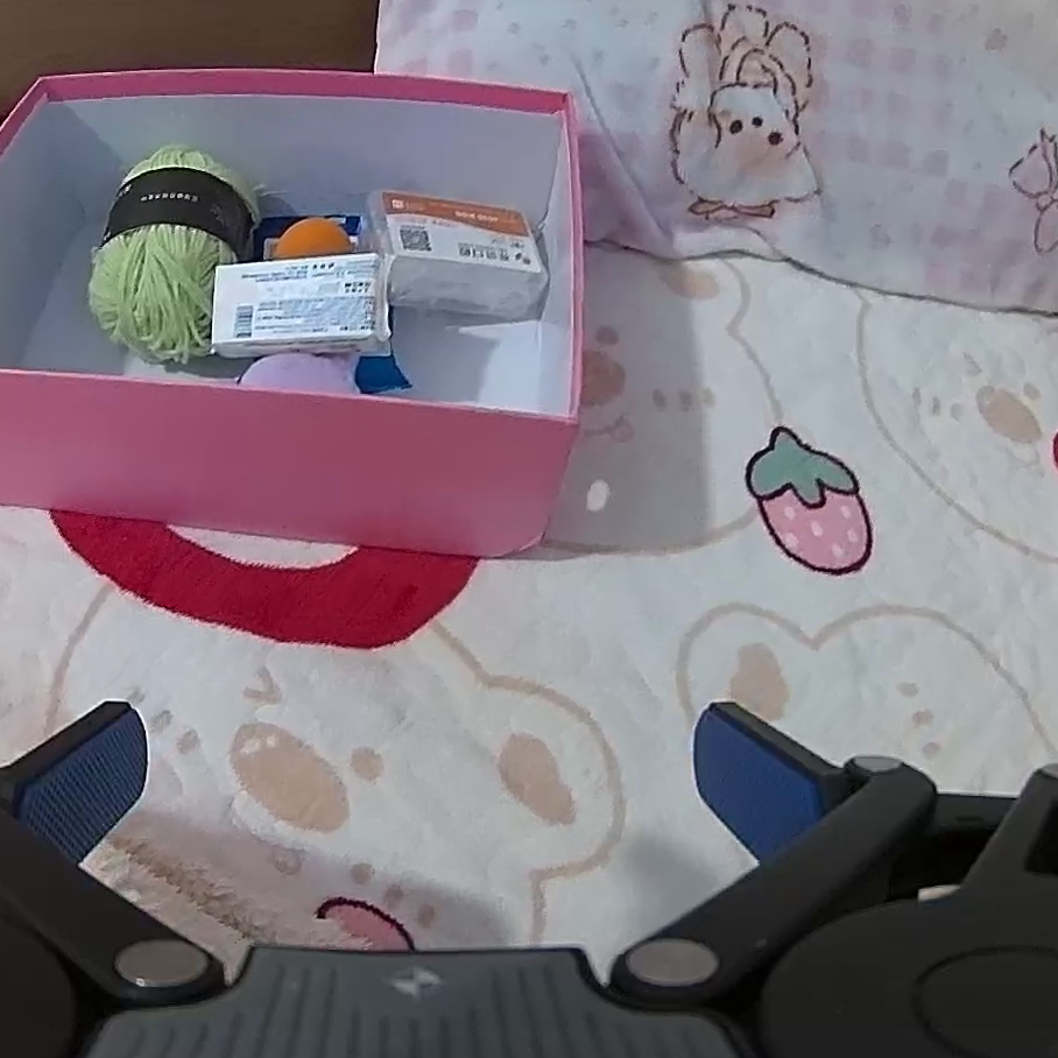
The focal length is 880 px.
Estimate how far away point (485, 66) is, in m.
0.407
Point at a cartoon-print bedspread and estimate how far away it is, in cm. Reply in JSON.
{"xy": [876, 522], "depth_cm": 38.6}
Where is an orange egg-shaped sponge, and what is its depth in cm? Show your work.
Pixel: (314, 238)
Endpoints: (276, 240), (346, 234)
Span in pixels = √((346 - 276)² + (240 - 234)²) = 70 px
Actual span ≈ 3.4 cm
Depth = focal length · actual span / span in pixels = 880 · 3.4 / 70 = 42.7 cm
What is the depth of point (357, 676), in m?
0.346
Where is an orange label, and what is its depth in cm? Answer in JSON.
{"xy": [481, 217], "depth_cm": 43.0}
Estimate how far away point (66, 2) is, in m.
0.459
